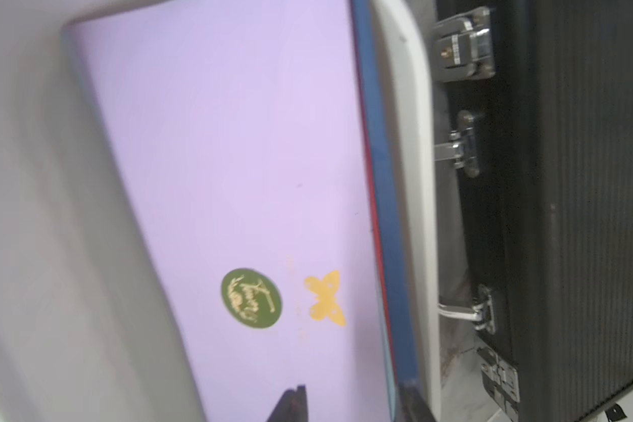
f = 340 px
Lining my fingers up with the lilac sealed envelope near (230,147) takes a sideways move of 46 millimeters to the left.
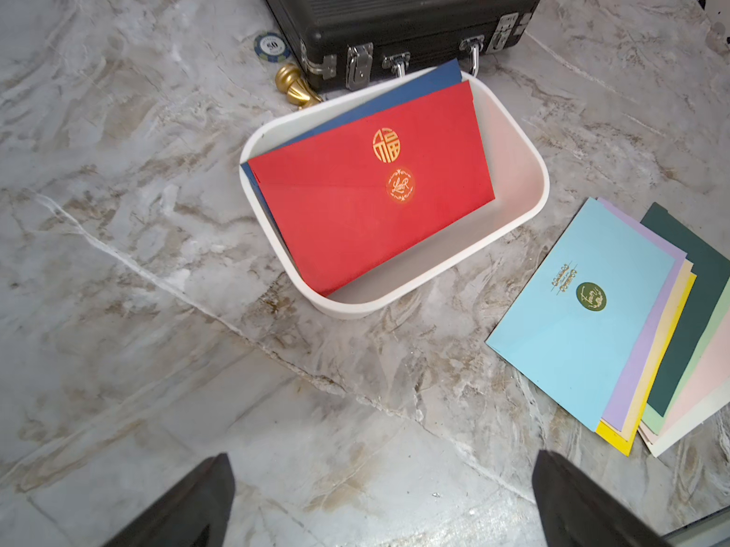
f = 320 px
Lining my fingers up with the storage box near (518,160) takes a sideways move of 127 millimeters to the right.
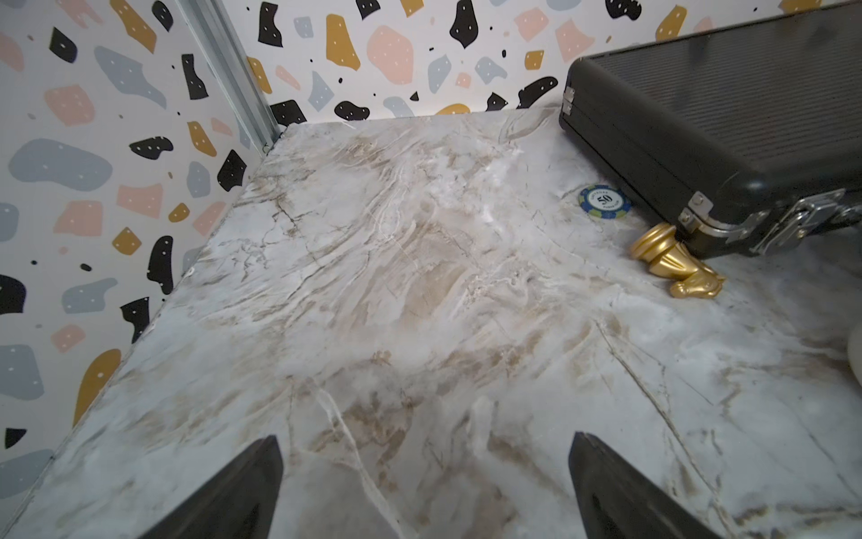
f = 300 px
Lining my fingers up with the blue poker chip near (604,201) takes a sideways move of 158 millimeters to the right.
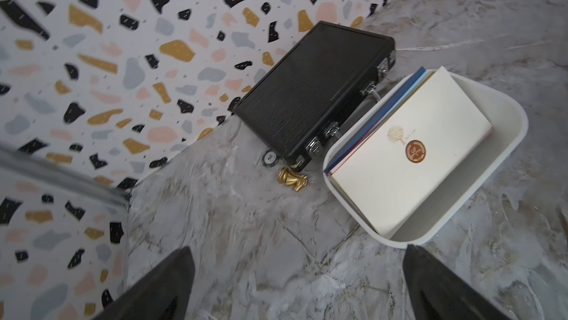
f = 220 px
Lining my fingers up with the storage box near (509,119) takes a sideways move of 264 millimeters to the right.
